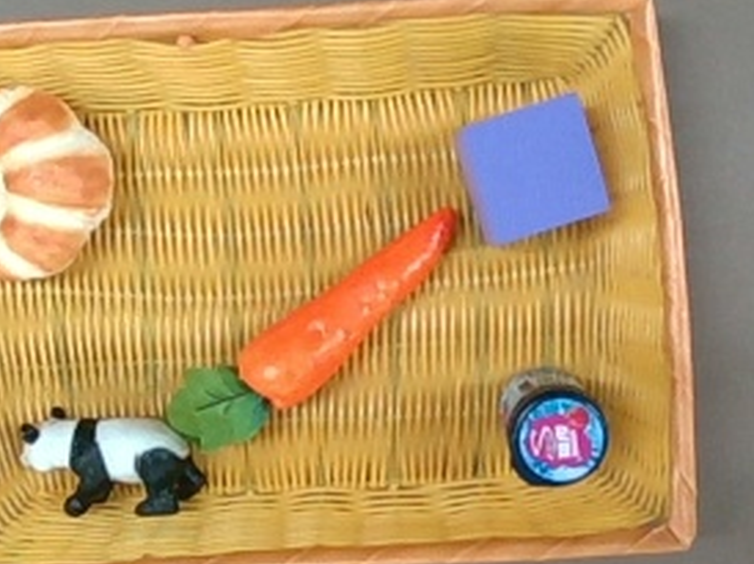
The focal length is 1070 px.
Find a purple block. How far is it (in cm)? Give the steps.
Pixel: (529, 163)
Edge pixels: (468, 190), (594, 151)
Span in the image = √((594 − 468)² + (190 − 151)²) = 132 px
Physical span ≈ 6.5 cm
Distance = focal length × physical span ÷ span in the image = 1070 × 6.5 ÷ 132 = 52.7 cm
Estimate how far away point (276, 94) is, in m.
0.567
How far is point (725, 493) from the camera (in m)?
0.607
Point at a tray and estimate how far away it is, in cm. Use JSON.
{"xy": [279, 138], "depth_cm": 58.0}
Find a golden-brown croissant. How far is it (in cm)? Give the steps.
Pixel: (48, 158)
Edge pixels: (26, 88), (39, 275)
Span in the image = √((39 − 26)² + (275 − 88)²) = 187 px
Physical span ≈ 9.4 cm
Distance = focal length × physical span ÷ span in the image = 1070 × 9.4 ÷ 187 = 53.8 cm
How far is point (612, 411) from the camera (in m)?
0.585
